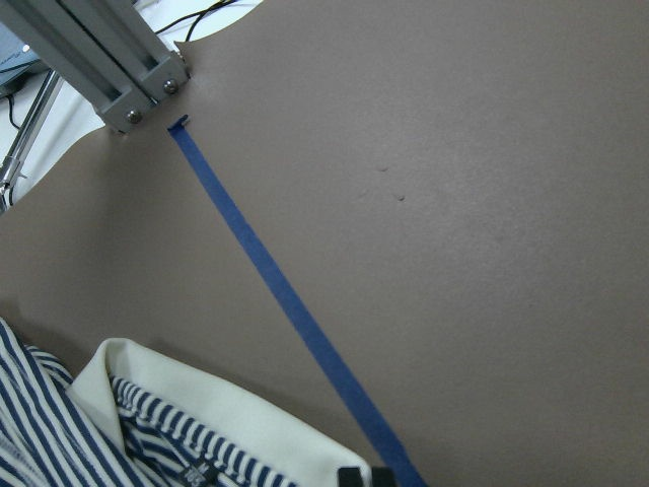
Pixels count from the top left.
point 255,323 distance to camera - 23 cm
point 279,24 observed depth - 33 cm
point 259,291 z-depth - 24 cm
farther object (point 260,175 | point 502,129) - point 260,175
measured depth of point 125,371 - 23 cm
